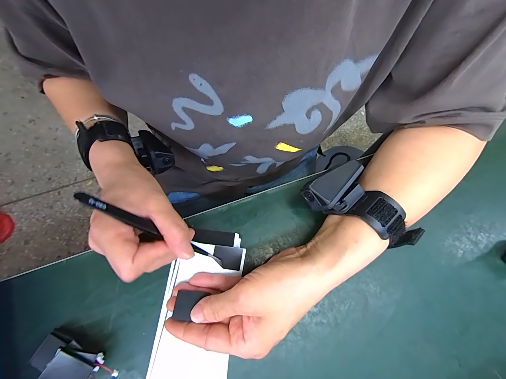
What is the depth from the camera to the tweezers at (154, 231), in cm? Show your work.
Opposite edges: (76, 192), (221, 262)
True span parallel to the image plane ≈ 14.7 cm
Span in the image = √((221 - 76)² + (262 - 192)²) = 161 px
Focal length ≈ 230 px
Distance = focal length × true span / span in the image = 230 × 14.7 / 161 = 21.0 cm
